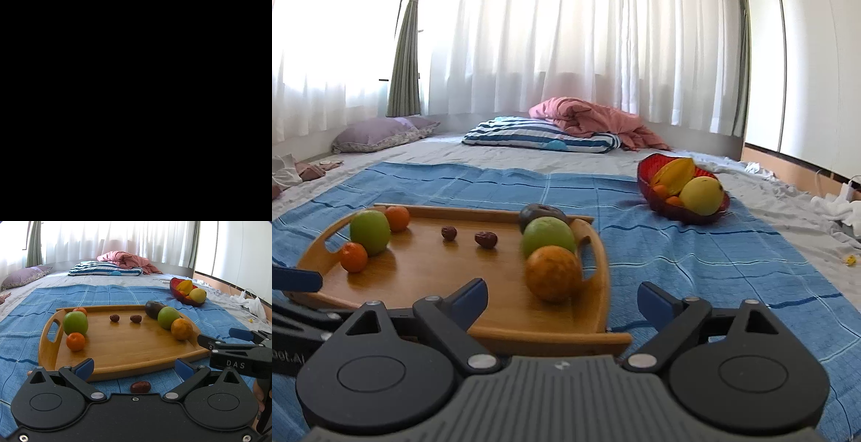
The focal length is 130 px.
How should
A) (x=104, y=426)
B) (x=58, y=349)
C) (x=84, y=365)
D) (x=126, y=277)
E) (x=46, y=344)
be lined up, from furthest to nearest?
(x=126, y=277), (x=58, y=349), (x=46, y=344), (x=84, y=365), (x=104, y=426)

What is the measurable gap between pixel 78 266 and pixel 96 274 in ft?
0.776

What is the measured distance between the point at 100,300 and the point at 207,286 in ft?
4.413

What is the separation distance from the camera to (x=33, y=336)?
9.35 inches

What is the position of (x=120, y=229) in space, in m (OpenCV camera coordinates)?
(-0.193, -1.277, 1.281)

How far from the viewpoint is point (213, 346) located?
0.134 m

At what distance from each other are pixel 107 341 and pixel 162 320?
0.486 feet

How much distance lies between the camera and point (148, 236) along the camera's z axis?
1.386 metres

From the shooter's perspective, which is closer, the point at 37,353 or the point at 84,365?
the point at 84,365

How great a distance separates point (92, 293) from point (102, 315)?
8.84 inches

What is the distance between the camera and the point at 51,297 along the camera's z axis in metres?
0.443

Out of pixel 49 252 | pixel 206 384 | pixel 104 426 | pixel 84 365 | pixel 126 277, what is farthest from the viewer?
pixel 49 252

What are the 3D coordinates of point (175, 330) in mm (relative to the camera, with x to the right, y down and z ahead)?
(92, 5, 280)

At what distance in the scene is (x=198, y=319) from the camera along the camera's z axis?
401mm

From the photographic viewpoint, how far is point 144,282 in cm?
91.0

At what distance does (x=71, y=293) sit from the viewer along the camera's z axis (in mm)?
510

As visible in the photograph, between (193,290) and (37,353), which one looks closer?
(37,353)

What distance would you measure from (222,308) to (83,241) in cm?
166.3

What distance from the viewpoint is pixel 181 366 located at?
11.6cm

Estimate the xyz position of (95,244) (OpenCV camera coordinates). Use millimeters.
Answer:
(-511, -1072, 1315)

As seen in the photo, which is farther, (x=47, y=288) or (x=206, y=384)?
(x=47, y=288)

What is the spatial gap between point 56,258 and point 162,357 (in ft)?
5.859

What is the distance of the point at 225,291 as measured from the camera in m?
1.125
